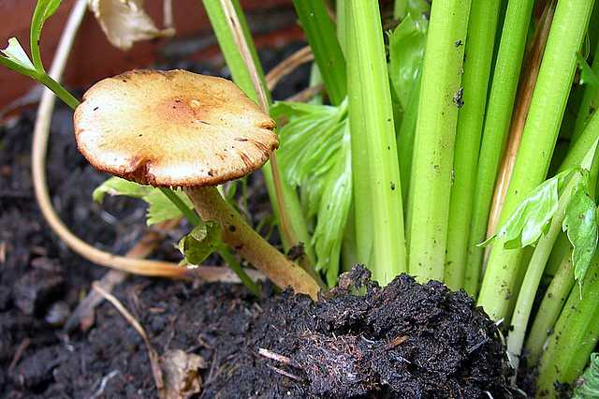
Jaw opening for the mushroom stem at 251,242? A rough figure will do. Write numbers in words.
nine millimetres
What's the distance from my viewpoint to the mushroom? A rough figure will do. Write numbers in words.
two hundred seventy-eight millimetres
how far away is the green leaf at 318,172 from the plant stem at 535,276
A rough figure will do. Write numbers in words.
eighty-four millimetres
